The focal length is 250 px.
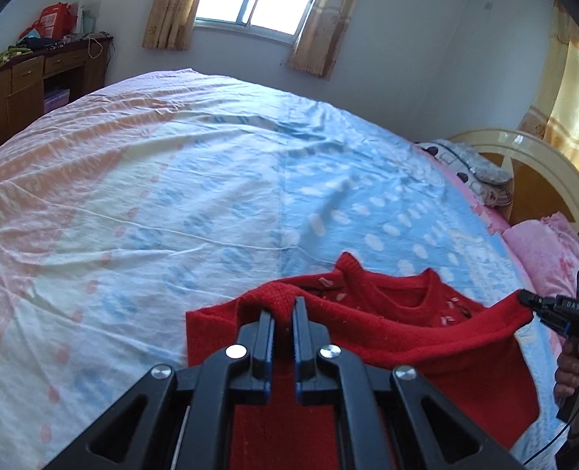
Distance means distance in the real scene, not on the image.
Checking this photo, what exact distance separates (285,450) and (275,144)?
43.9 cm

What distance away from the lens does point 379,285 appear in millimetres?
239

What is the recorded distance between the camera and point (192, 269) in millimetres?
189

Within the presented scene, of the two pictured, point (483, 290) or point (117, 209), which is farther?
point (483, 290)

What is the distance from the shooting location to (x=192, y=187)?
0.871ft

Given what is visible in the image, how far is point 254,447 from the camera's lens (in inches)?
3.93

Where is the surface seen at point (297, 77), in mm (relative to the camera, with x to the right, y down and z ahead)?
(71, -1244, 1627)

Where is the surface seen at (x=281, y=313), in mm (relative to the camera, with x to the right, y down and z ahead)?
(-3, 33, 99)

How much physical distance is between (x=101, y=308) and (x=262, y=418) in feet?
0.442

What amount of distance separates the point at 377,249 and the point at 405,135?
216.0 centimetres

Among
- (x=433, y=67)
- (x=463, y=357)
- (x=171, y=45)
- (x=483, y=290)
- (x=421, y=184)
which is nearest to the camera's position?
(x=463, y=357)

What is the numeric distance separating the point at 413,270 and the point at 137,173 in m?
0.374

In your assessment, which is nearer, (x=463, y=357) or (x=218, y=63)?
(x=463, y=357)

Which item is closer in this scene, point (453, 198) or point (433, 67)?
point (453, 198)

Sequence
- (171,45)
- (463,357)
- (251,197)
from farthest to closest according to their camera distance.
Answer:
(171,45), (251,197), (463,357)

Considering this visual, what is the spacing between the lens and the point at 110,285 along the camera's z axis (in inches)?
5.83

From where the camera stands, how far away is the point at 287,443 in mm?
105

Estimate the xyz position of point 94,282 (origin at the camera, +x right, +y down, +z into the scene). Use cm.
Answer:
(-15.2, 3.6, 14.3)

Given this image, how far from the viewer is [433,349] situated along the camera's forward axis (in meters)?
0.149

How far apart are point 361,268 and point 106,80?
7.859 ft

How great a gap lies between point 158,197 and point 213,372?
22.6cm

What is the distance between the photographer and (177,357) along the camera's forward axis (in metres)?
0.134

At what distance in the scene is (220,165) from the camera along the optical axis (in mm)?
318
